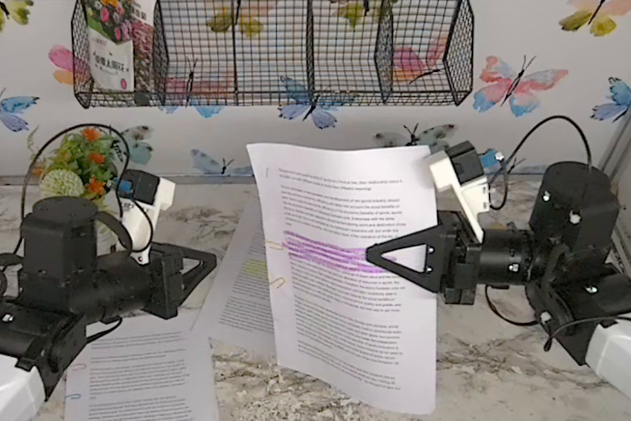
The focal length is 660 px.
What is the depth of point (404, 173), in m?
0.635
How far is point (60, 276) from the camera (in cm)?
57.3
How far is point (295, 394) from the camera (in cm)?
96.2
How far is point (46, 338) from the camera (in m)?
0.541
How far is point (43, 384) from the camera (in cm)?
54.0
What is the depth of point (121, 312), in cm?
65.6
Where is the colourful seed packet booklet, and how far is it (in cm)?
(112, 24), 91.4 cm
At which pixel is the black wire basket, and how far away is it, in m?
(238, 34), 1.001 m
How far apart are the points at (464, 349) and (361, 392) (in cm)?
32.7
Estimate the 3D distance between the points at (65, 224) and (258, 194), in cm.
24.6
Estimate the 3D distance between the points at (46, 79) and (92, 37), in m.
0.193
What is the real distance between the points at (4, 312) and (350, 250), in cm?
34.0
